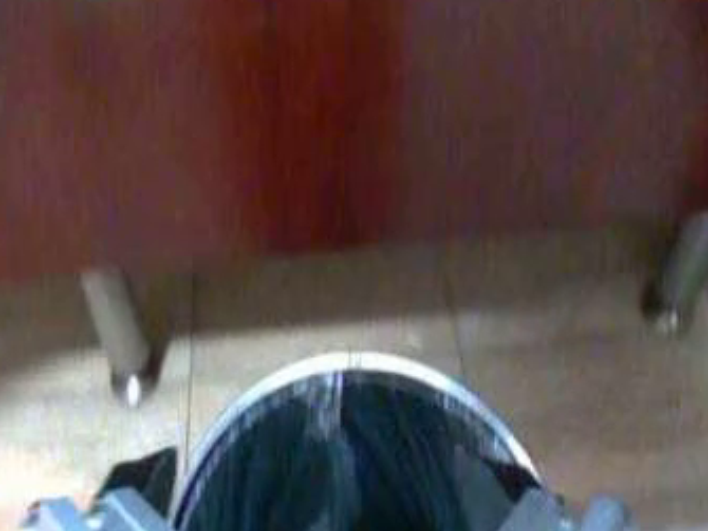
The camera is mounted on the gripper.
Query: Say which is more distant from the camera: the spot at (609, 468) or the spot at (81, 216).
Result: The spot at (609, 468) is the more distant one.
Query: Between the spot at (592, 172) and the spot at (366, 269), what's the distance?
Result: Somewhere around 32 centimeters.
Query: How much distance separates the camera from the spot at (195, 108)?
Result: It's 50 centimeters away.
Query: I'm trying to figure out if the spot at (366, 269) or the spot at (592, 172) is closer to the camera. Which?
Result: The closer one is the spot at (592, 172).
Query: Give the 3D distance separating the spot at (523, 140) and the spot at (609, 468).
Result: Approximately 30 centimeters.
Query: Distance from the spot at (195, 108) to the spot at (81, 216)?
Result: About 13 centimeters, straight-line.
